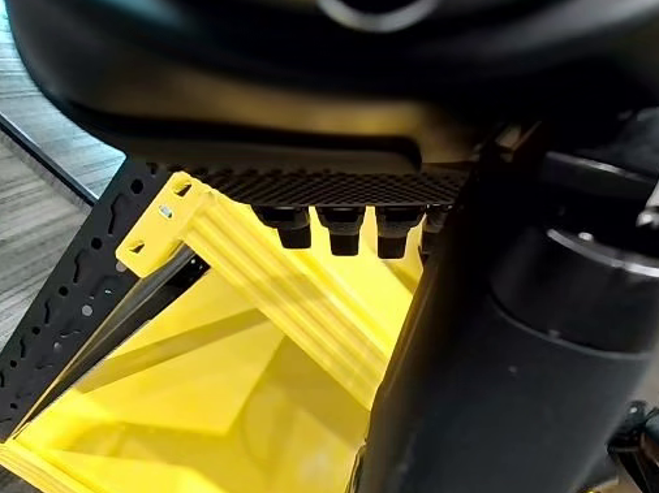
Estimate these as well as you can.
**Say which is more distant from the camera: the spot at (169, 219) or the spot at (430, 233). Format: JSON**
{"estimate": "spot at (169, 219)"}

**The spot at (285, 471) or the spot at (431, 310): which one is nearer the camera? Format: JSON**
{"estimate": "spot at (431, 310)"}

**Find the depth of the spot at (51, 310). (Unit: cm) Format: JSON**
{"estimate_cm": 37.7}

